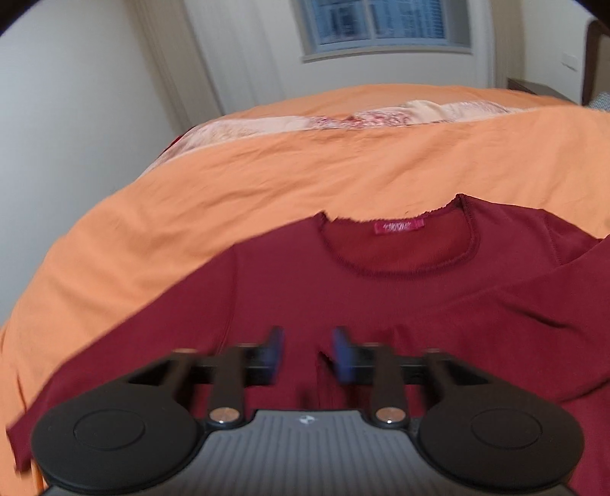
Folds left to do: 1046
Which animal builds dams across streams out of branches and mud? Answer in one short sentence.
Beavers build dams out of branches and mud.
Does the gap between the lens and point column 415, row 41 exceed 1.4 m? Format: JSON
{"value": true}
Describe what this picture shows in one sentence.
A dark red long-sleeved top lies spread out on orange bedding in a room with a window, with a black and grey gripper in the foreground.
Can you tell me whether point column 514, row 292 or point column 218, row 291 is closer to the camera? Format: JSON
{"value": "point column 514, row 292"}
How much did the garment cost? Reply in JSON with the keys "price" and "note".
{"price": null, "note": "The price can't be told from the photo."}
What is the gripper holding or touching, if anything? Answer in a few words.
Nothing that can be seen clearly.
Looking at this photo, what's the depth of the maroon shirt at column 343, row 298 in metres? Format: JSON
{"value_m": 0.250}
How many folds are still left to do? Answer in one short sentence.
There are 1046 folds left to do.
